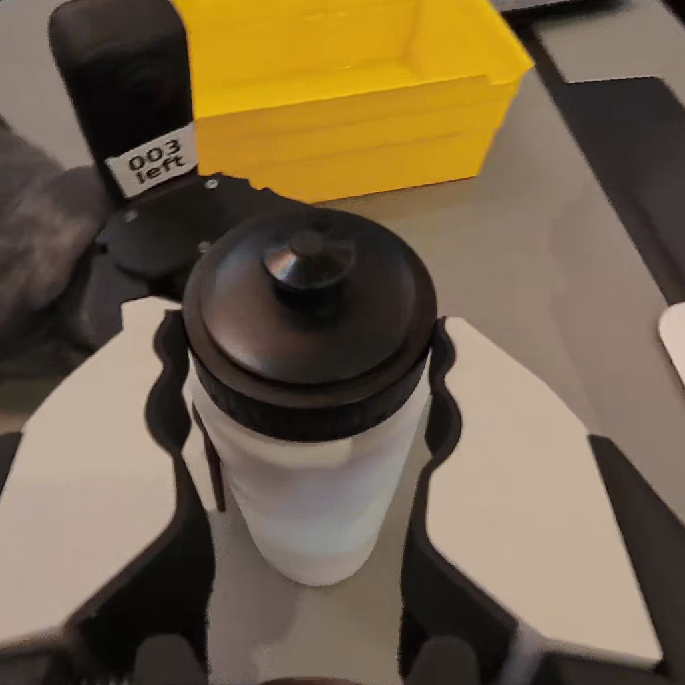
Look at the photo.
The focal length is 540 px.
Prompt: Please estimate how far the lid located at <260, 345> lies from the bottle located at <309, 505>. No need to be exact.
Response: 6 cm

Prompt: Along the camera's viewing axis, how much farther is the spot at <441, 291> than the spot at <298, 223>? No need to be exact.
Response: 27 cm

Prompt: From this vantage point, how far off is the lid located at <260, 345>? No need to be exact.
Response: 12 cm

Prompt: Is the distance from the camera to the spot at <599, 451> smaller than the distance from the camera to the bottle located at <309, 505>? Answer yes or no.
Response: yes

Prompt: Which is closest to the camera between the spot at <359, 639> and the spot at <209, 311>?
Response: the spot at <209, 311>

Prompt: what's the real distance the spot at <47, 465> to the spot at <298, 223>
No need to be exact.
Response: 8 cm

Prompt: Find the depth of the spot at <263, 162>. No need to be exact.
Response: 40 cm

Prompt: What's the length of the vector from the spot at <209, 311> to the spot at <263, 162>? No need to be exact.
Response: 30 cm

